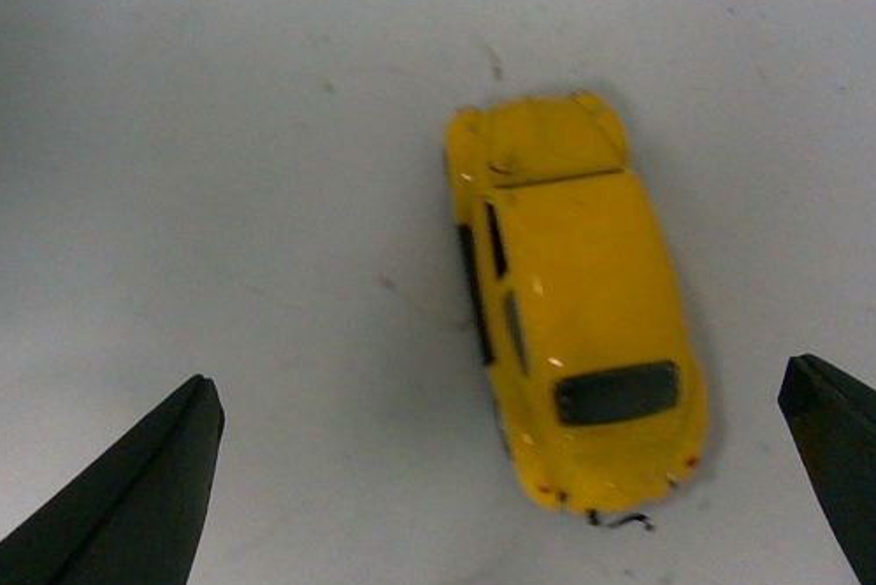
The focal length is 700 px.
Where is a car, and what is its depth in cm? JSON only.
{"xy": [595, 375], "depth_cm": 13.9}
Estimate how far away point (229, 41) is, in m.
0.215
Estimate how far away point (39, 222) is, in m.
0.191
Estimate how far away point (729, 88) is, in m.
0.212
